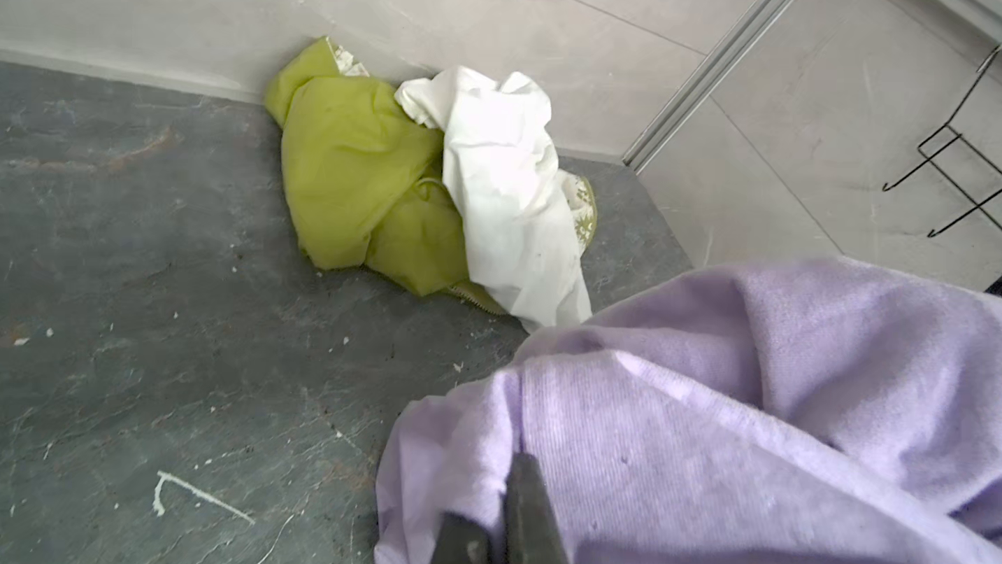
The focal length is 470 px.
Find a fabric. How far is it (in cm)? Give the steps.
Pixel: (368, 197)
Edge pixels: (321, 38), (403, 286)
Size in pixels = sqrt((403 - 321)^2 + (286 - 38)^2) = 261 px
Real size: about 27.8 cm
Depth = focal length * real size / size in pixels = 470 * 27.8 / 261 = 50.1 cm
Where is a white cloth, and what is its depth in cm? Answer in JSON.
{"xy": [503, 177], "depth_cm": 52.6}
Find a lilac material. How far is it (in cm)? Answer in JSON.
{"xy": [881, 530], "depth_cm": 10.2}
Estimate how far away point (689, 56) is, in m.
0.802
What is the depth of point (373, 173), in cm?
48.7
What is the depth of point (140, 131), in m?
0.455
